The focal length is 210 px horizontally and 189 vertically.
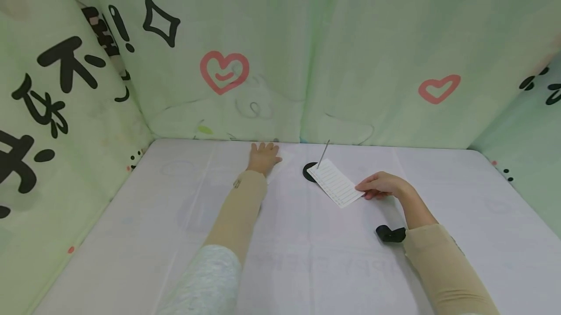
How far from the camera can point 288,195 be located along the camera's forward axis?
522mm

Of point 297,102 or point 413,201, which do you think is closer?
point 413,201

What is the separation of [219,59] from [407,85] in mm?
448

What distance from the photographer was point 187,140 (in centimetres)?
67.2

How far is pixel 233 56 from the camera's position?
0.50 meters

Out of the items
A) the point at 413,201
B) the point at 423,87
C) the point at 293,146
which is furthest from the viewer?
the point at 293,146

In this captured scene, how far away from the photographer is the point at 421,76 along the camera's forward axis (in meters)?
0.50

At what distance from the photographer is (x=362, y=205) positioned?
50.3 centimetres

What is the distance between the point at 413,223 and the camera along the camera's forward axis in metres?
0.40

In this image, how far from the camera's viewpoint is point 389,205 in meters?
0.50

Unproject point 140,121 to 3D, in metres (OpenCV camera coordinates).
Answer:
(-0.364, -0.108, 0.586)

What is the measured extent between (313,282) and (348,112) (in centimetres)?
44.5

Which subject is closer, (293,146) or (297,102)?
(297,102)

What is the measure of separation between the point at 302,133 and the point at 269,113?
11.7 cm

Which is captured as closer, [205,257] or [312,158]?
[205,257]

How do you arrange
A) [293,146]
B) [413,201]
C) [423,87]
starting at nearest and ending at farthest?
[413,201] < [423,87] < [293,146]

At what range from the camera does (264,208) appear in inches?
19.58

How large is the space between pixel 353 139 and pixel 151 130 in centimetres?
60.4

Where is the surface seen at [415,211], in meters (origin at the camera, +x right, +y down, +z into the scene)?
(0.266, 0.113, 0.399)

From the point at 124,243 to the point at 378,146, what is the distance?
696 millimetres

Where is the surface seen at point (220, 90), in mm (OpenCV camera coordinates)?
(-135, -191, 550)

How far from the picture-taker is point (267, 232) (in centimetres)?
45.9

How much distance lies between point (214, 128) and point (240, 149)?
4.03 inches
